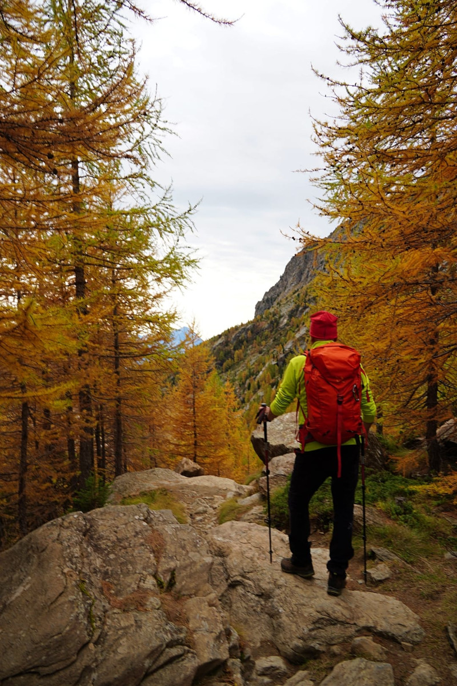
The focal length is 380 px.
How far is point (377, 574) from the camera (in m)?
4.195
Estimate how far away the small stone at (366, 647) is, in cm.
296.5
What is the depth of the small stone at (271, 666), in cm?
299.6
